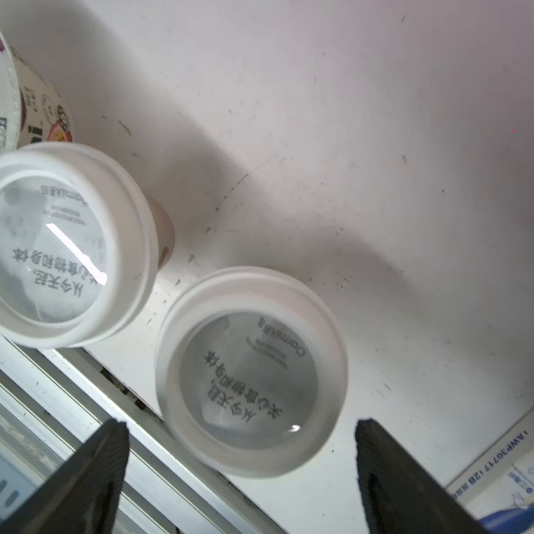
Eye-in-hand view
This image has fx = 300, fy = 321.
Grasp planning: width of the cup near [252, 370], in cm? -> About 6.6 centimetres
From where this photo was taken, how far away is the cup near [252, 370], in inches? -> About 4.2 inches
